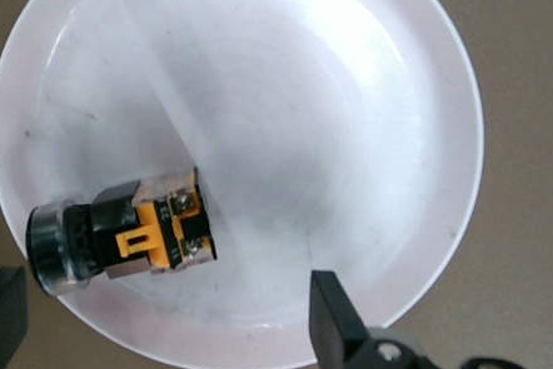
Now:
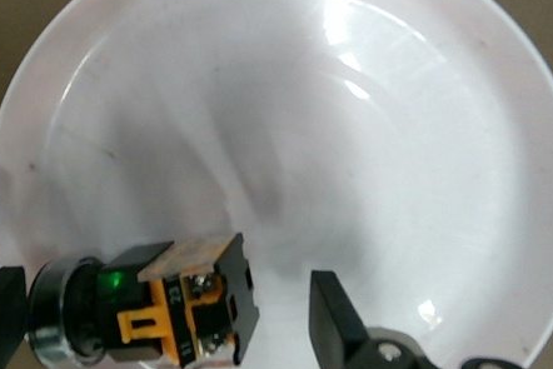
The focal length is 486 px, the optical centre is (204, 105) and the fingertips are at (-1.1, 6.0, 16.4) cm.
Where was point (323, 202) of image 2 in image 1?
[273, 134]
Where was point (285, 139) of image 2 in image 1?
[234, 84]
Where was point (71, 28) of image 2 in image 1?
[43, 11]
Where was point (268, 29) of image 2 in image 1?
out of view
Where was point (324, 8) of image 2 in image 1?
out of view
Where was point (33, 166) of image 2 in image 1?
[28, 134]
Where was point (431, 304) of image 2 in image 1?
[376, 212]
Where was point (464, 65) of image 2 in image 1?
[373, 2]
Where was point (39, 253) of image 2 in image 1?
[40, 205]
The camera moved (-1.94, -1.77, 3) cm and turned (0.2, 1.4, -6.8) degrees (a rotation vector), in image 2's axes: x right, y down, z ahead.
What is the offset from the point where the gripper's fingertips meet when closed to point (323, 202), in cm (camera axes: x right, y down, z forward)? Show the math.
Match in image 1: (273, 134)
Lens distortion: small
Corrected for the turn = (273, 134) rotated by (-0.2, -1.4, 6.8) degrees = (257, 143)
Shift in x = 257 - 323 = -66 px
Pixels from centre = 257 - 204 = 53 px
Depth = (focal length * move right - pixels from centre * move ahead) / shift = (486 * (-1.94) - 53 * 3) / (-66) = (-942.84 - 159) / (-66) = -1101.84 / (-66) = 16.7 cm
Right of the camera = (x - centre x) * depth / focal length = (323 - 204) * 16.7 / 486 = 4.1 cm
Down from the camera = (y - centre y) * depth / focal length = (202 - 105) * 16.7 / 486 = 3.3 cm
From the fingertips = (right, down, depth) - fingertips = (4.1, 3.3, 16.7) - (-1.1, 6.0, 16.4) = (5.2, -2.7, 0.3) cm
Between the fingers? no
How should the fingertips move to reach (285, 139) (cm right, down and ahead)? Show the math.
Match in image 1: (234, 84)
Lens distortion: small
Corrected for the turn = (234, 84) rotated by (-0.2, -1.4, 6.8) degrees = (224, 89)
Shift in x = 224 - 285 = -61 px
Pixels from centre = 224 - 204 = 20 px
Depth = (focal length * move right - pixels from centre * move ahead) / shift = (486 * (-1.94) - 20 * 3) / (-61) = (-942.84 - 60) / (-61) = -1002.84 / (-61) = 16.4 cm
Right of the camera = (x - centre x) * depth / focal length = (285 - 204) * 16.4 / 486 = 2.7 cm
Down from the camera = (y - centre y) * depth / focal length = (139 - 105) * 16.4 / 486 = 1.1 cm
From the fingertips = (right, down, depth) - fingertips = (2.7, 1.1, 16.4) - (-1.1, 6.0, 16.4) = (3.8, -4.9, 0.0) cm
Between the fingers? no
